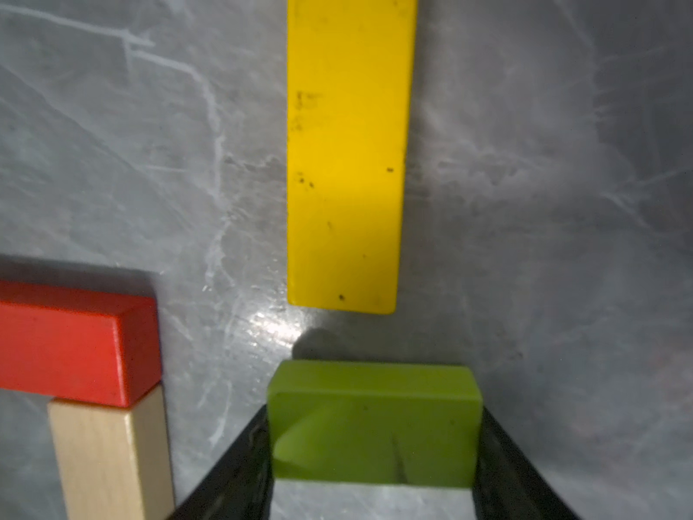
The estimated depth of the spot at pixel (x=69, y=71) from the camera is 0.092 m.
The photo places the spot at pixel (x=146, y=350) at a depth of 0.101 m.
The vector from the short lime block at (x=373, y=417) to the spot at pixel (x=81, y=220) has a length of 0.112 m.
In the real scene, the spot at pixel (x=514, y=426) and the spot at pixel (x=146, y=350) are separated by 0.125 m, point to point.
